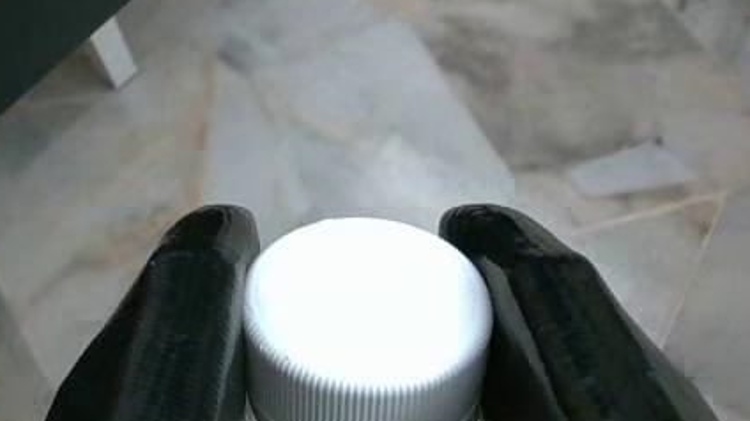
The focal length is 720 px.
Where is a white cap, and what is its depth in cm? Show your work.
Position in the image: (368, 315)
Edge pixels: (248, 342), (483, 357)
Apparent size = √((483 − 248)² + (357 − 342)²) = 235 px
True size ≈ 2.4 cm
Distance from the camera = focal length × true size / apparent size = 720 × 2.4 / 235 = 7.4 cm
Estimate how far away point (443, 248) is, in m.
0.083
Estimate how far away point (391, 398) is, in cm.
6.7
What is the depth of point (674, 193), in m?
0.834
